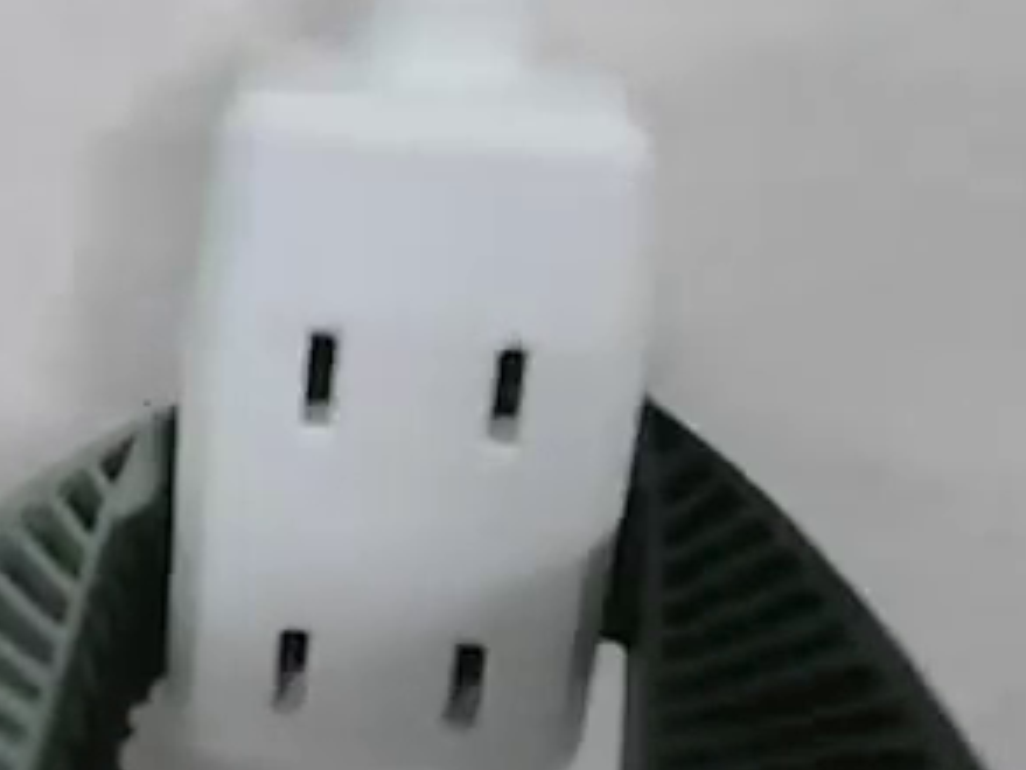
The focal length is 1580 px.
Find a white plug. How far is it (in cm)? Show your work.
Position in the image: (418, 323)
Endpoints: (191, 343), (641, 384)
Size in the image = sqrt((641 - 191)^2 + (384 - 343)^2) = 452 px
Real size: about 3.2 cm
Depth = focal length * real size / size in the image = 1580 * 3.2 / 452 = 11.2 cm
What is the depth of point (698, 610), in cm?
10.4
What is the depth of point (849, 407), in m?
0.138
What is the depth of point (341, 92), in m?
0.107
